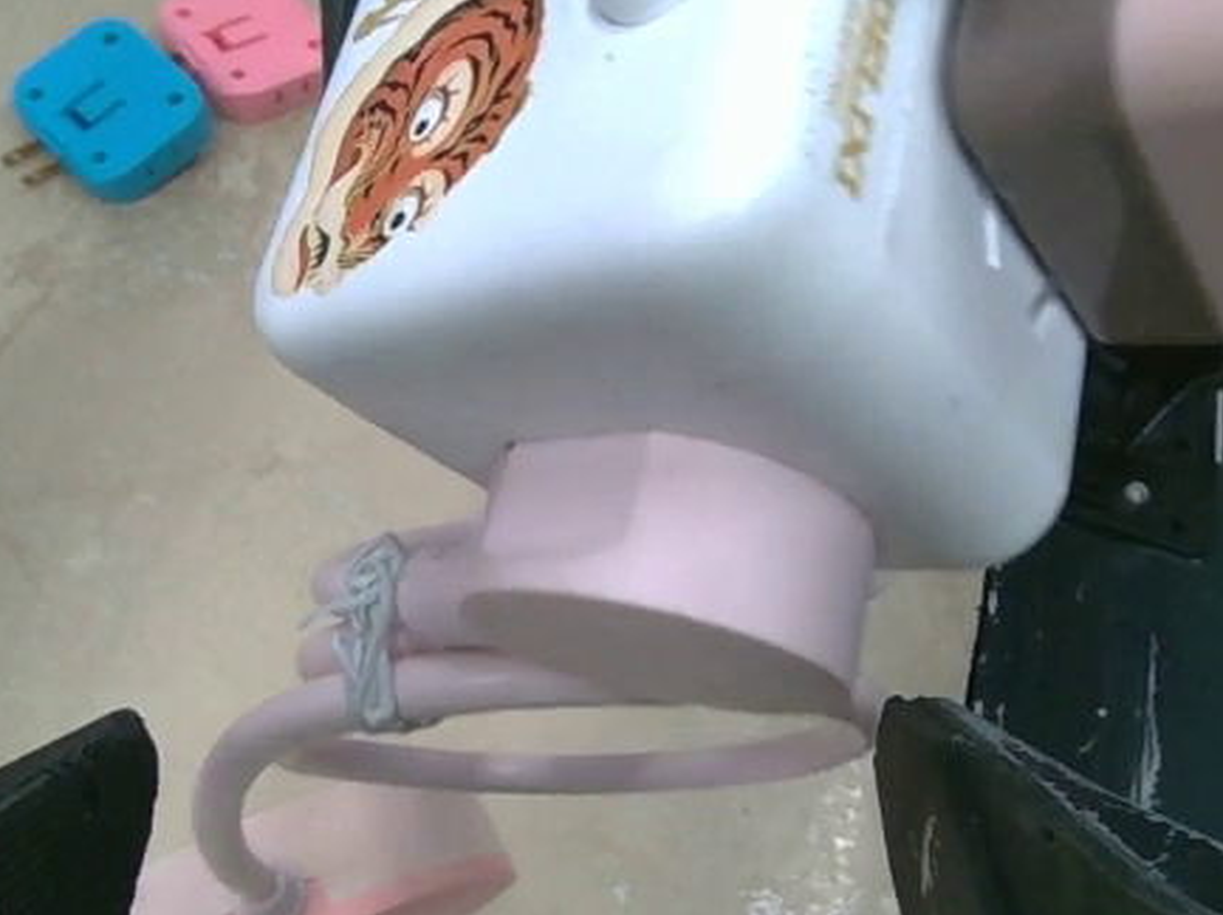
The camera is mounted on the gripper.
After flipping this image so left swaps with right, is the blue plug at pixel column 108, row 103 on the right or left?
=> Right.
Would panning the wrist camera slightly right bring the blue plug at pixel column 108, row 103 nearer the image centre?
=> No.
